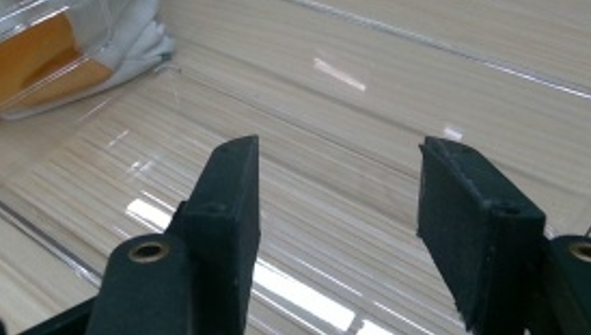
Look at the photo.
From the lens, the spot at pixel x=121, y=137 is about 26.8 centimeters away.
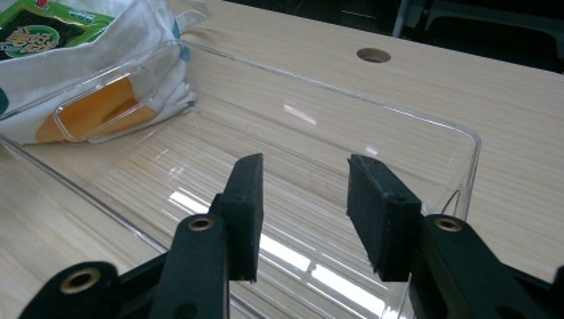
From the lens, the spot at pixel x=146, y=48 is about 24.9 centimeters away.
